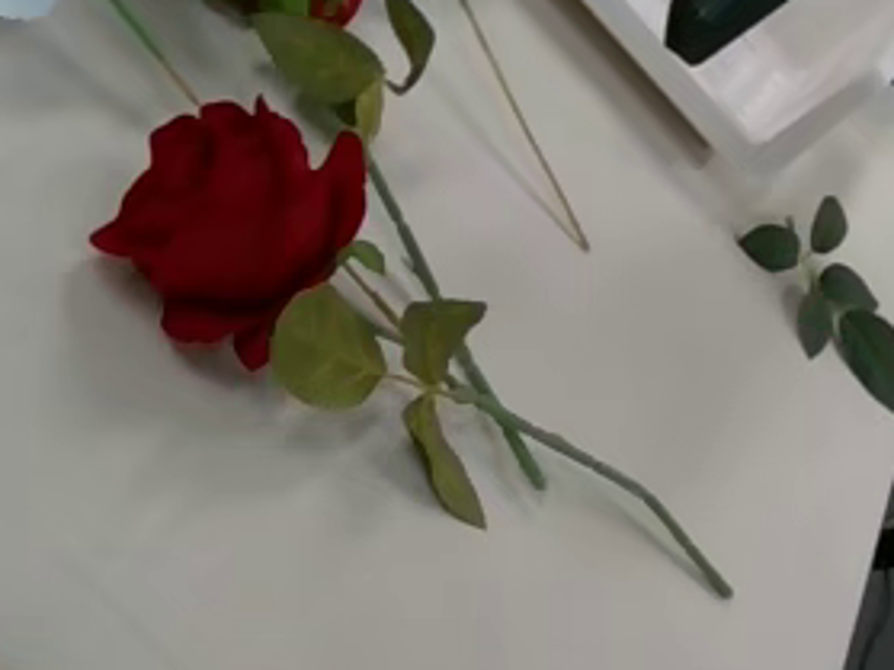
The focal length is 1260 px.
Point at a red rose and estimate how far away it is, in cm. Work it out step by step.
Position in the image: (222, 222)
Edge pixels: (166, 335), (290, 122)
Span in pixels = √((290 − 166)² + (335 − 122)²) = 246 px
Real span ≈ 8.4 cm
Distance from the camera = focal length × real span ÷ span in pixels = 1260 × 8.4 ÷ 246 = 43.0 cm
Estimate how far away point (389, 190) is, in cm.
56.3
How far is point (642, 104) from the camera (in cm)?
77.0
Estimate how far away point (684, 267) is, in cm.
70.2
